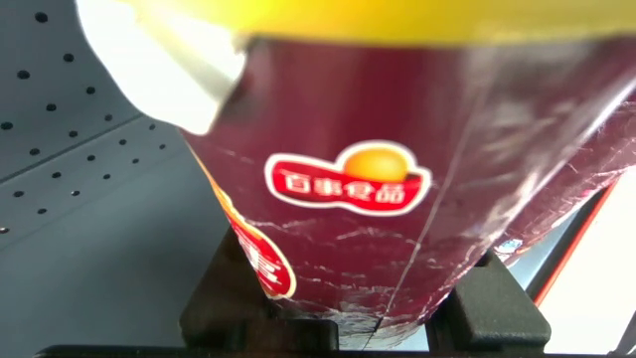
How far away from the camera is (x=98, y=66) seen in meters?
0.196

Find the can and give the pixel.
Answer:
[398,199]
